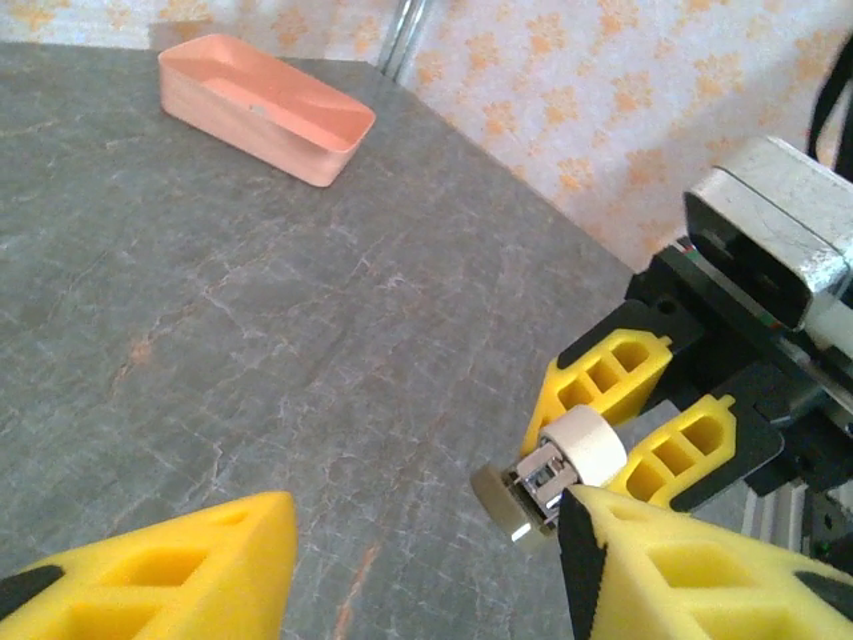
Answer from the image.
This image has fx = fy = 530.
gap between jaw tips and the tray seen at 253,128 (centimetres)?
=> 44
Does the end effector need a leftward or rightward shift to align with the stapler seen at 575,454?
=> right
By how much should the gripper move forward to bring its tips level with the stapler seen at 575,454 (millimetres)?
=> 46
